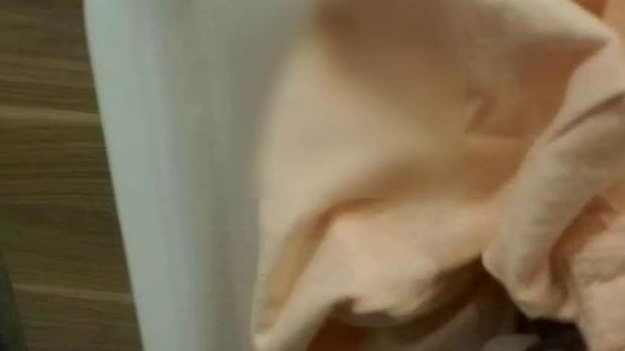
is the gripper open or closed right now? Can't tell, the gripper's fingers aren't clearly visible in this shot.
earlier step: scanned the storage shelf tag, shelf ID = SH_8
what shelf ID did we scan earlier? SH_8
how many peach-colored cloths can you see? Just one
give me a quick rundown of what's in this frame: A blurry close-up of crumpled, soft orange-pink fabric beside a smooth pale surface, with brown wood grain along the left side.
Estimate the camera's range to point (275,181). Give it in cm. The estimated depth of point (275,181) from the camera is 15.6 centimetres.
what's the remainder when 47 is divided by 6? The remainder is 5, since 6 times 7 is 42.
Estimate depth: point (545,270). Give it in cm. In this image, the depth of point (545,270) is roughly 13.2 centimetres.
Is it more than 30 centimetres from the camera to the peach cloth near (415,91)? No
